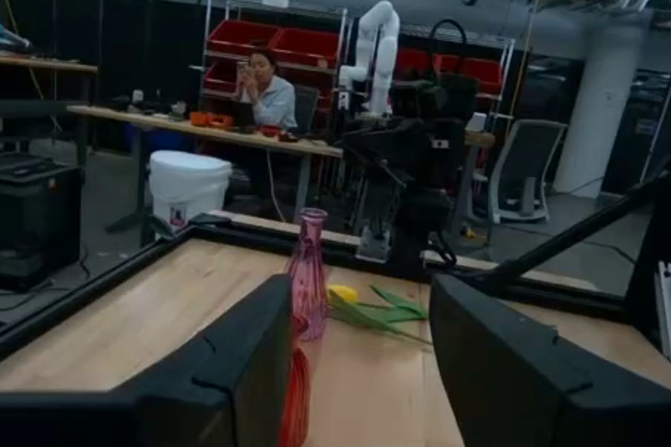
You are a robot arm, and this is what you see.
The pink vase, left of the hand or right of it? I'm going with left.
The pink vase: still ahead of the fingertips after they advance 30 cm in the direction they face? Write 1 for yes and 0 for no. 1
